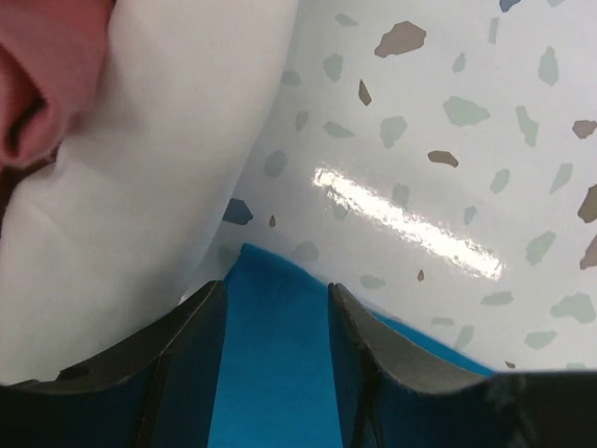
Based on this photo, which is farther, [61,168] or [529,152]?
[529,152]

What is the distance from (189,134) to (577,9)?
18.2cm

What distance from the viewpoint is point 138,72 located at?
82 millimetres

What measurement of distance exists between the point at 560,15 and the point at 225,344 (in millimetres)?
204

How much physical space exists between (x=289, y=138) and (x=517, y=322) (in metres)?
0.138

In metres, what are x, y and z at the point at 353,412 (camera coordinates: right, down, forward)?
(0.012, 0.040, 0.087)

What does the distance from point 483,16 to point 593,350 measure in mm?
165

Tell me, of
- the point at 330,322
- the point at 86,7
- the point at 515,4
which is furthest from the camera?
the point at 515,4

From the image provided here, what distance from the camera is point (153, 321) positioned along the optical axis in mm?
106

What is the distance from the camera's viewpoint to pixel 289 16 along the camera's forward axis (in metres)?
0.085

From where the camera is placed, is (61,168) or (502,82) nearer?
(61,168)

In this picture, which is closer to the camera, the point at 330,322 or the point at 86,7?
the point at 86,7

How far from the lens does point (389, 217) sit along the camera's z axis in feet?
0.598

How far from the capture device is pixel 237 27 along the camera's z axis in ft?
0.269

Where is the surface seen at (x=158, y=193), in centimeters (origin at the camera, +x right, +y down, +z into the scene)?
(-3.0, -0.7, 8.8)

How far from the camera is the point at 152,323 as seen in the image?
0.101 meters

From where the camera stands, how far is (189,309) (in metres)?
0.113

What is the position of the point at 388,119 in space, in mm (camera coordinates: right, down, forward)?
(39, -45, 176)

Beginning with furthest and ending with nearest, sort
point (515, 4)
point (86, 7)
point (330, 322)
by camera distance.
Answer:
point (515, 4)
point (330, 322)
point (86, 7)

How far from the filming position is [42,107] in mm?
61

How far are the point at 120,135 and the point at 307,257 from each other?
114 millimetres

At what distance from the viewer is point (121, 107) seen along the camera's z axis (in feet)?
0.270
